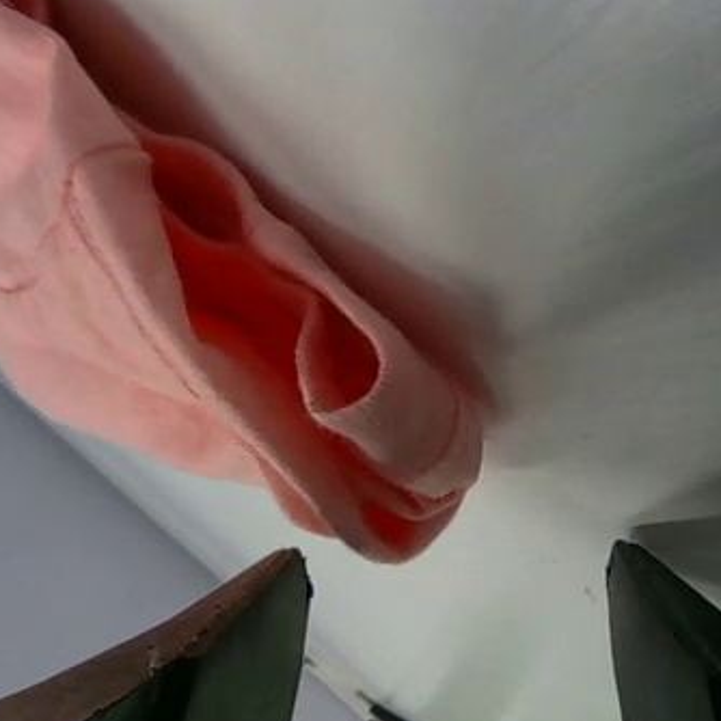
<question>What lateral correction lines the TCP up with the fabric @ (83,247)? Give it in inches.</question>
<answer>Left by 2.3 in.</answer>
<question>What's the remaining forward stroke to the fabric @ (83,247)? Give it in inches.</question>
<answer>Around 1.1 in.</answer>
